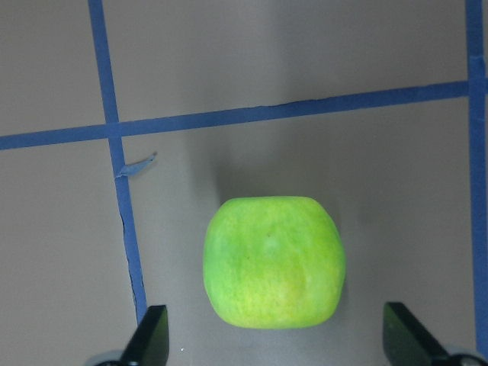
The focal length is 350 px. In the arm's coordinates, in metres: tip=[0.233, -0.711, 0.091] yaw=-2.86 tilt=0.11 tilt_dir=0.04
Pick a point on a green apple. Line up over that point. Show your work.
Green apple: pixel (273, 261)
Spot straight below the gripper: (274, 298)
Gap right in the image: about -0.001 m
Gap up in the image: about 0.018 m
Image right, in the arm's axes = (cos(yaw), sin(yaw)) = (cos(-2.86), sin(-2.86)) = (-0.961, -0.278)
Image up, in the arm's axes = (-sin(yaw), cos(yaw)) = (0.278, -0.961)
Move = gap right * image right + gap up * image up = -0.001 * (-0.961, -0.278) + 0.018 * (0.278, -0.961) = (0.006, -0.017) m
New position = tip + move = (0.233, -0.711) + (0.006, -0.017) = (0.239, -0.728) m
Distance to move = sqrt(0.006^2 + (-0.017)^2) = 0.018 m
Lined up already (within 0.02 m)? 0.018 < 0.02, so yes
